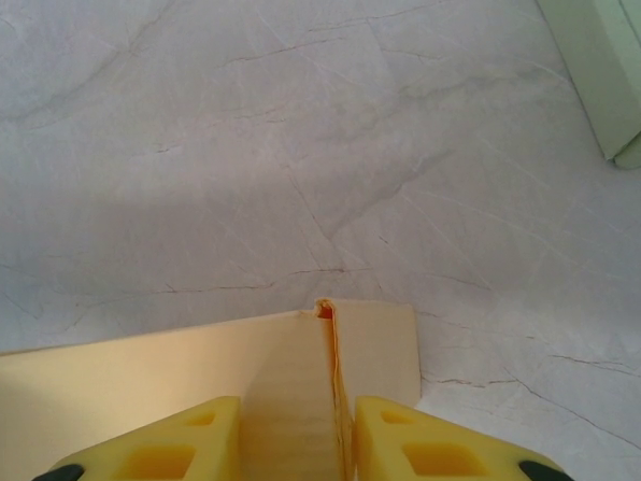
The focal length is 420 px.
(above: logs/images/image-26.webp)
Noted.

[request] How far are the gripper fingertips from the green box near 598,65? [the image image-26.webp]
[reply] ~14.3 cm.
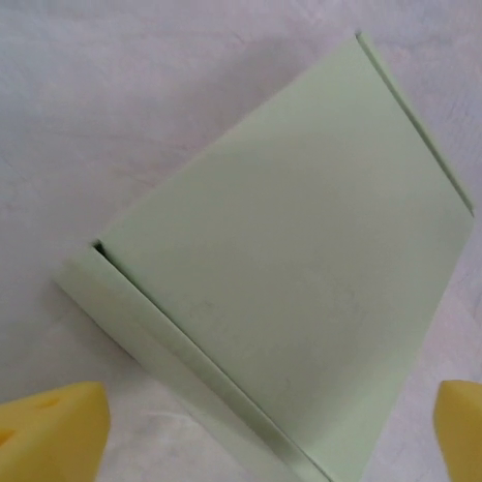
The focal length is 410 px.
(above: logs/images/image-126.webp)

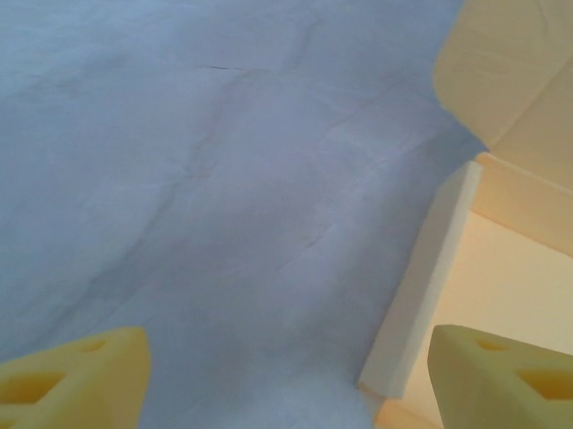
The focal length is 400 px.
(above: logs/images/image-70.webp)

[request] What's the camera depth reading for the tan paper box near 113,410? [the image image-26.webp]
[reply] ~10.9 cm.
